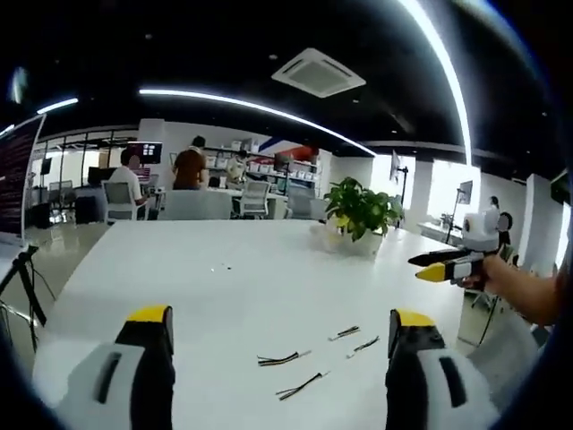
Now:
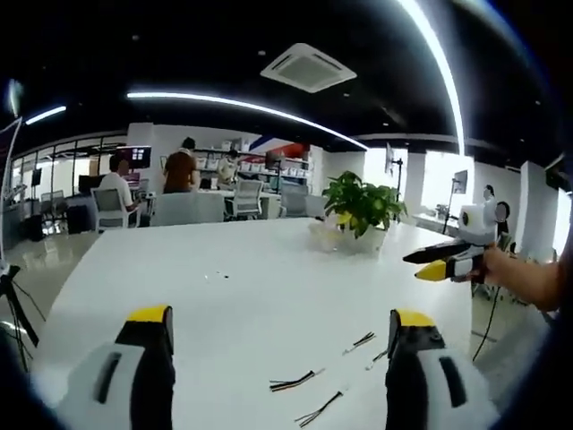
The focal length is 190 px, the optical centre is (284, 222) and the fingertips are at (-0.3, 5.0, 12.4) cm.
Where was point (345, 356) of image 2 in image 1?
[328, 343]
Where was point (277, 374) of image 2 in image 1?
[265, 352]
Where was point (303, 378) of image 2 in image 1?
[289, 357]
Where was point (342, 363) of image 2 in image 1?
[325, 349]
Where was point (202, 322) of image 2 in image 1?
[203, 307]
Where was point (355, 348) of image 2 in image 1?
[339, 338]
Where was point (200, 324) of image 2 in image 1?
[201, 309]
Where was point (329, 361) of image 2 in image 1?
[313, 345]
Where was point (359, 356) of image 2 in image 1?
[341, 345]
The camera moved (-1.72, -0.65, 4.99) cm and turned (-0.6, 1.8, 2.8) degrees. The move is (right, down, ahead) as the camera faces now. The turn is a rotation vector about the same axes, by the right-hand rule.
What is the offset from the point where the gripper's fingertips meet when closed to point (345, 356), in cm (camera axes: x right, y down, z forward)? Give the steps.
Same point in image 1: (328, 343)
Lens distortion: too large to triangulate
Estimated depth ≈ 24.6 cm
Right of the camera ≈ 10.1 cm
Down from the camera ≈ 22.1 cm
From the fingertips = (right, down, depth) - fingertips = (10.1, 22.1, 24.6) - (-0.3, 5.0, 12.4) = (10.4, 17.1, 12.2) cm
Would the fingertips close on that exact spot? no
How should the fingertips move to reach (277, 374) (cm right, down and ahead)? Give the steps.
Same point in image 1: (265, 352)
Lens distortion: too large to triangulate
Estimated depth ≈ 20.8 cm
Right of the camera ≈ -1.0 cm
Down from the camera ≈ 21.9 cm
From the fingertips = (right, down, depth) - fingertips = (-1.0, 21.9, 20.8) - (-0.3, 5.0, 12.4) = (-0.7, 16.9, 8.4) cm
Would the fingertips close on that exact spot? no
